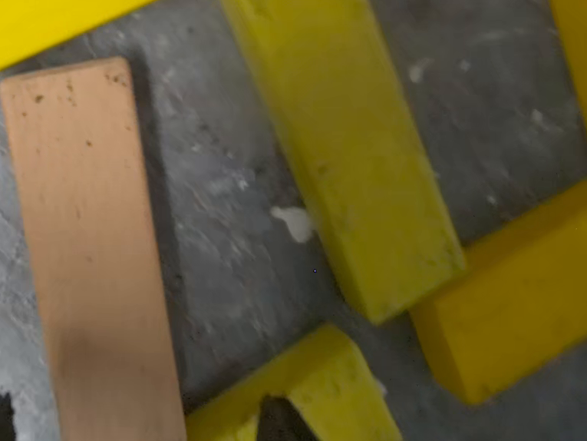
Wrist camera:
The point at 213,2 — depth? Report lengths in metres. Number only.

0.121

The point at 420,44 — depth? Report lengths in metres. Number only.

0.146

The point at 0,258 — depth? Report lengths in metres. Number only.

0.114

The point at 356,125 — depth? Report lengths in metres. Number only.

0.129

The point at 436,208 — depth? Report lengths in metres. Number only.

0.142

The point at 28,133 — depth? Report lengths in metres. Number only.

0.098

